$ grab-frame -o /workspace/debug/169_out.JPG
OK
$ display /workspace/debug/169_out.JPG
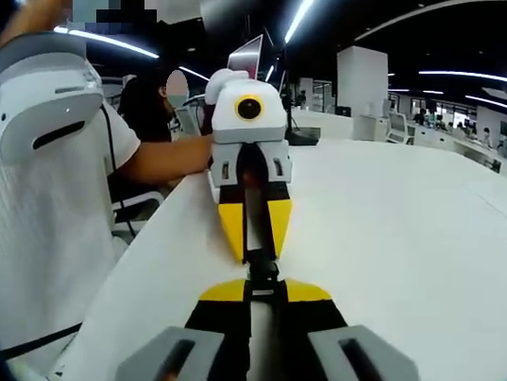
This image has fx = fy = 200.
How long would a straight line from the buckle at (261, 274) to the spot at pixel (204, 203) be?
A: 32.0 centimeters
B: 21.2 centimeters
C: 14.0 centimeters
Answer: C
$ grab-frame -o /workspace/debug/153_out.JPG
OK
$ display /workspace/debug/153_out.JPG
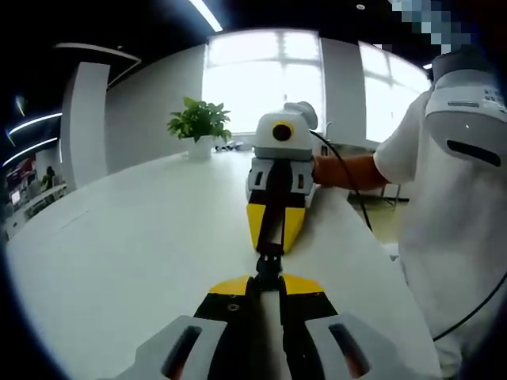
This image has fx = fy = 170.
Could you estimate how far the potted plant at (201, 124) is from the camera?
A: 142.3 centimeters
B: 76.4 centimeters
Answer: B
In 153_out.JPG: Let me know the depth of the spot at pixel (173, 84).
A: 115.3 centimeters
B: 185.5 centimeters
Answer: B
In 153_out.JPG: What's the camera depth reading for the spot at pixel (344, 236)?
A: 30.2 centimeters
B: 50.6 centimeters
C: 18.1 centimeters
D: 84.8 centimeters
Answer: C
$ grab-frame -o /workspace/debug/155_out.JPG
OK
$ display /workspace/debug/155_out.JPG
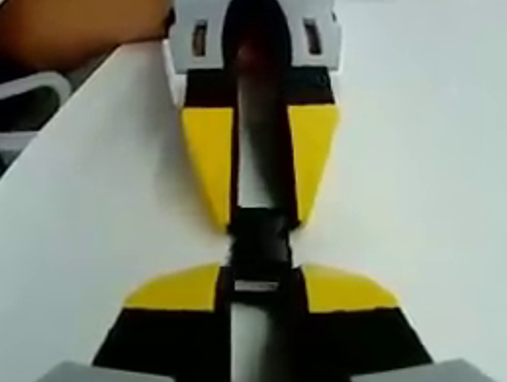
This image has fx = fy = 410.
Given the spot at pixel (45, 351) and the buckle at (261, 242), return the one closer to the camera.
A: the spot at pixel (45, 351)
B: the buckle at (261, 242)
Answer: A
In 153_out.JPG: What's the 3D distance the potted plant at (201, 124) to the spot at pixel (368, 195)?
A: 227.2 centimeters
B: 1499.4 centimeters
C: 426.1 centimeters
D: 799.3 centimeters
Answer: A
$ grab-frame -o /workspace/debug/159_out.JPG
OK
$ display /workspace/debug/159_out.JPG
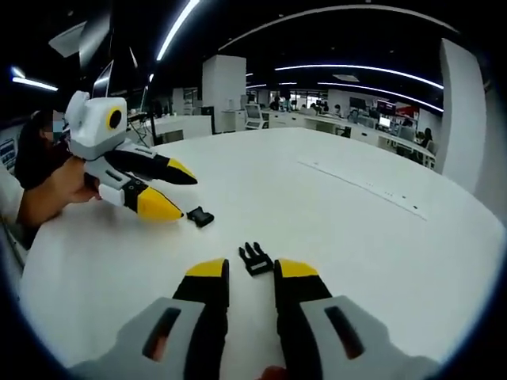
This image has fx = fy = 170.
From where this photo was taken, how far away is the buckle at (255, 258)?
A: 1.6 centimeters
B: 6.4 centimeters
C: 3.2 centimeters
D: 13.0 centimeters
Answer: D
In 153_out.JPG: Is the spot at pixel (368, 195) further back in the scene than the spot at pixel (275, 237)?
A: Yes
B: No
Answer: A
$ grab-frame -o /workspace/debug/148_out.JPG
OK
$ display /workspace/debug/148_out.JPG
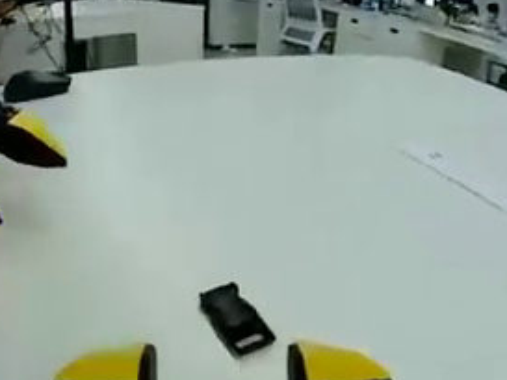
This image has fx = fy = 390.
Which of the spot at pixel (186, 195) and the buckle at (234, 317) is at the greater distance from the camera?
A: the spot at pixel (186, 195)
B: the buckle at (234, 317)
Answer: A
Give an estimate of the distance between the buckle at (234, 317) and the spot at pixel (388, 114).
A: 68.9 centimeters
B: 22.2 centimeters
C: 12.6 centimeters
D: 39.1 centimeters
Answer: D
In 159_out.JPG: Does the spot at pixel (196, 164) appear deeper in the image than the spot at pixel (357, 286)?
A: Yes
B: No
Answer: A
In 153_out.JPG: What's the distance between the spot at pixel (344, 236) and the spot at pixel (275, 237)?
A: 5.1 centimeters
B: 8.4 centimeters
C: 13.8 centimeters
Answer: B
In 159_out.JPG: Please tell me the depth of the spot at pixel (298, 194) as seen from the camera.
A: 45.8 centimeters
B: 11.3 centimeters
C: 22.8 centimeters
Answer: C
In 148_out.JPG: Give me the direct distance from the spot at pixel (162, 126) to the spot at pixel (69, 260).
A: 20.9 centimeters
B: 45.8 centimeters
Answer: A
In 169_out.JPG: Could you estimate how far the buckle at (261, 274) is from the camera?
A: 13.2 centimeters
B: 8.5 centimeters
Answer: A
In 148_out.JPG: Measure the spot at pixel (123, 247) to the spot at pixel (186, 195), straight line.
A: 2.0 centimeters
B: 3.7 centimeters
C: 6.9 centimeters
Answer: C
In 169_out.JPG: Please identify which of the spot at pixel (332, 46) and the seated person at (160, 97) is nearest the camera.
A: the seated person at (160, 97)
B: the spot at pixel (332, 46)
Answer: A
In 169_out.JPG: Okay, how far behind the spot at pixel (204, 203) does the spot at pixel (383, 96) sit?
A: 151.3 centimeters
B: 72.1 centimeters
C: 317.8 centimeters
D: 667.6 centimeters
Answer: C
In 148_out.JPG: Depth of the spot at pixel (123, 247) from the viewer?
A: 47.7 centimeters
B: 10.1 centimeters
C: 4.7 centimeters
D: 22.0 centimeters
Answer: D
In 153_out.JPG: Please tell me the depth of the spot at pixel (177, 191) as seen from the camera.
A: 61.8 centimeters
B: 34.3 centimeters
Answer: B
